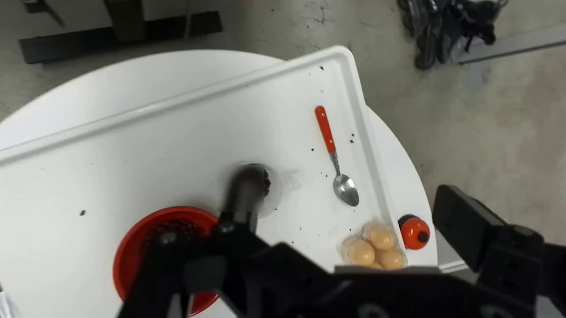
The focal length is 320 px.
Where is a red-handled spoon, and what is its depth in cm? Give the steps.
Position in the image: (345, 187)
Opposite edges: (316, 117), (351, 205)
Apparent size = √((351 - 316)² + (205 - 117)²) = 95 px
Actual size ≈ 17.7 cm
Depth = focal length · actual size / apparent size = 320 · 17.7 / 95 = 59.6 cm
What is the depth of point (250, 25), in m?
1.214
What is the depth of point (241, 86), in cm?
51.5
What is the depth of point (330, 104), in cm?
57.8
